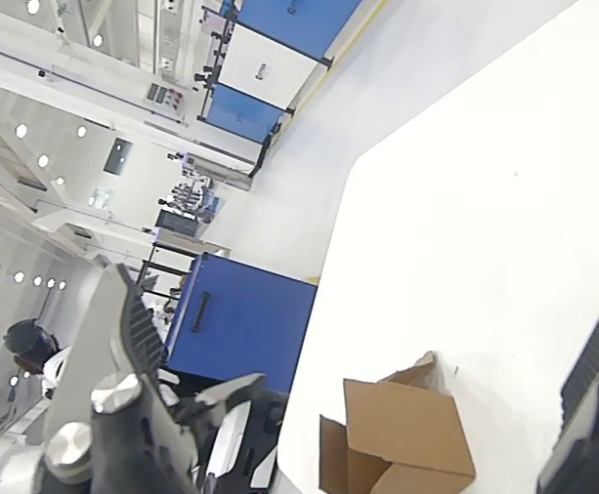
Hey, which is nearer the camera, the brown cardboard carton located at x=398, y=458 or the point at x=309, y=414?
the brown cardboard carton located at x=398, y=458
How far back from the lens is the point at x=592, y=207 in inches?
13.9 in
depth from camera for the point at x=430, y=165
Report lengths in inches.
25.0 in
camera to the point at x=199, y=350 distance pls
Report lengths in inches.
66.1 in
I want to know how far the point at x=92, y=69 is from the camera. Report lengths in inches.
168.6 in
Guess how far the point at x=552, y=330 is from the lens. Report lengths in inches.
13.9 in
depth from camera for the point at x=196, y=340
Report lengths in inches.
66.2 in
